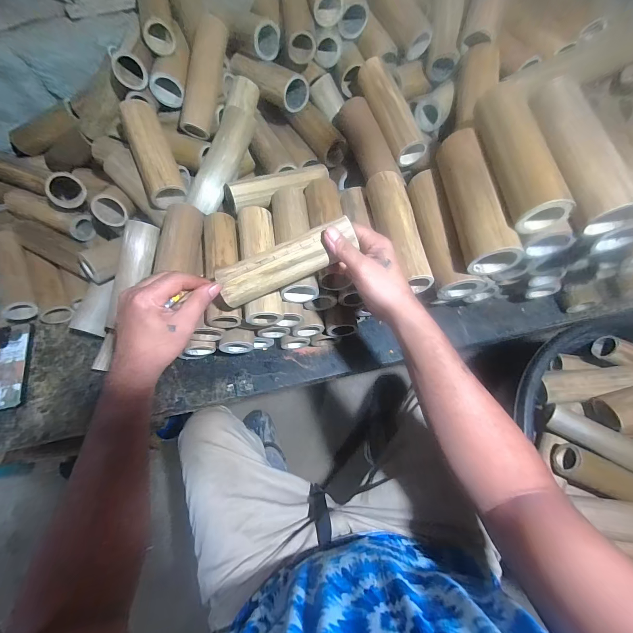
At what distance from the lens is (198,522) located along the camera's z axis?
0.485m

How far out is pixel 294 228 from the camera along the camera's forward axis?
443mm

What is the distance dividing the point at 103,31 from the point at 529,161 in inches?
35.17

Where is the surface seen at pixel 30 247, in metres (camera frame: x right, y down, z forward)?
(-0.563, -0.135, 0.589)

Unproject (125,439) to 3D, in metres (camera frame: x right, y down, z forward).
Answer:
(-0.185, 0.119, 0.291)

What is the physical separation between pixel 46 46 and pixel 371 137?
0.771 meters

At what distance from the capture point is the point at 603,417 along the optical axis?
516mm

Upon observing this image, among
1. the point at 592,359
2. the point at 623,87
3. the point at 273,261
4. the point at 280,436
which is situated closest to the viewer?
the point at 273,261

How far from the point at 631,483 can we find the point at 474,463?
38.3 centimetres

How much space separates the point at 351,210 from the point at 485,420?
333mm

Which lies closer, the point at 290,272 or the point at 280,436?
the point at 290,272

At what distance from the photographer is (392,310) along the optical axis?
0.329 m

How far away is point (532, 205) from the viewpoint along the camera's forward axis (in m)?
0.293

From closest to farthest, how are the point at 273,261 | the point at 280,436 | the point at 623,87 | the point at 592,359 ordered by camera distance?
the point at 273,261 → the point at 623,87 → the point at 592,359 → the point at 280,436

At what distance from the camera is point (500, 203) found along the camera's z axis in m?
0.326

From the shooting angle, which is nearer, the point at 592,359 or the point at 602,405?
the point at 602,405

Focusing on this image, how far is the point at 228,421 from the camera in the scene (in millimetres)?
602

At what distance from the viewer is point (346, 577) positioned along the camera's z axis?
0.323m

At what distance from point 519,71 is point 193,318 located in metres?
0.594

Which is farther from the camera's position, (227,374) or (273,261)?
(227,374)

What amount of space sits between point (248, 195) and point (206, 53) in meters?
0.264

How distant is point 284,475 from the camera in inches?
22.32

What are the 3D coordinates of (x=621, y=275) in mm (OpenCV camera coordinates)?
(542, -72, 533)
